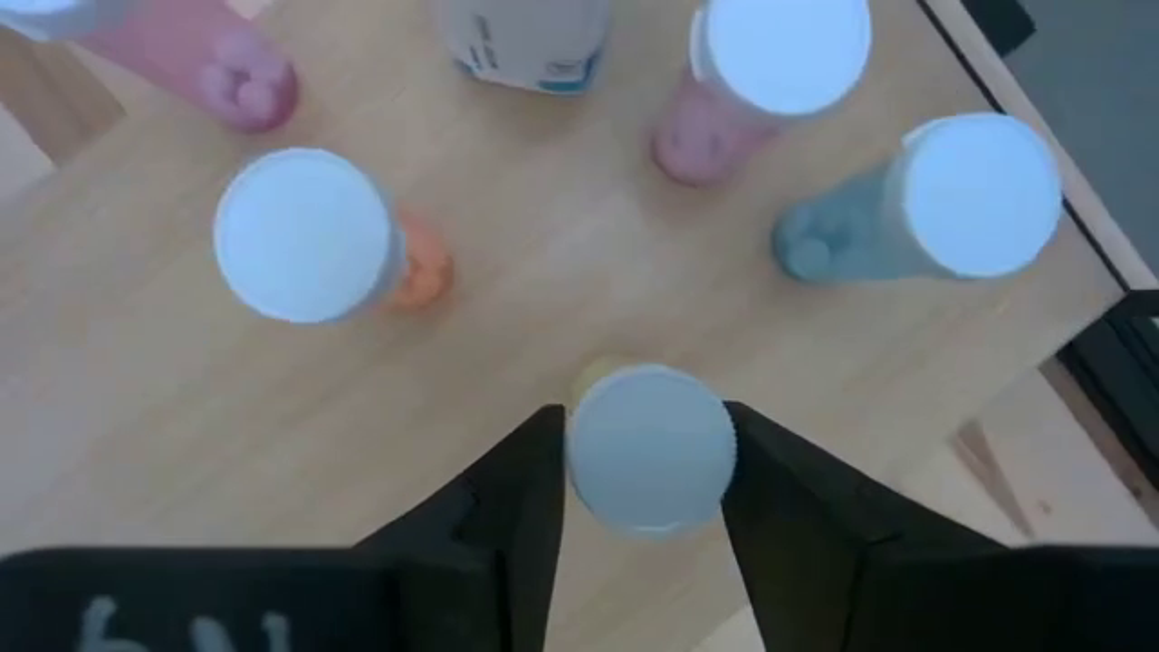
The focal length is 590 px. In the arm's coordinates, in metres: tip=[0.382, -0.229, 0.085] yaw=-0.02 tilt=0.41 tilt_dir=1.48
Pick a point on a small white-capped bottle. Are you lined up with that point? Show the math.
Small white-capped bottle: at (651, 446)
Spot straight below the gripper: (645, 428)
Gap right in the picture ~ -0.001 m
Gap up in the picture ~ 0.000 m
Picture right, in the arm's axes = (cos(yaw), sin(yaw)) = (cos(-0.02), sin(-0.02)) = (1.000, -0.020)
Picture up, in the arm's axes = (-sin(yaw), cos(yaw)) = (0.020, 1.000)
Move = gap right * picture right + gap up * picture up = -0.001 * (1.000, -0.020) + 0.000 * (0.020, 1.000) = (-0.001, 0.000) m
Target = tip + move = (0.382, -0.229) + (-0.001, 0.000) = (0.381, -0.229) m
Length of the move = sqrt((-0.001)**2 + 0.000**2) = 0.001 m
Lined up (within 0.02 m)? 0.001 < 0.02, so yes
